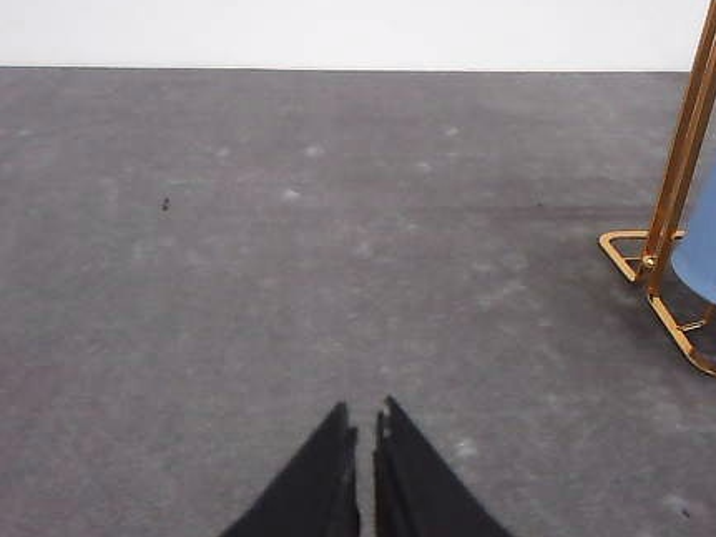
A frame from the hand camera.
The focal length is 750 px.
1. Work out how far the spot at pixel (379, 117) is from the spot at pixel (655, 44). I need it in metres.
0.301
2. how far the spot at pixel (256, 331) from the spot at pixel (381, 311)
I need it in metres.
0.062
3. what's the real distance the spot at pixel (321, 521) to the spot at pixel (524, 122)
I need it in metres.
0.562
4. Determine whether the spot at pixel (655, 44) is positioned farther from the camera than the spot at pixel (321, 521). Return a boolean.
true
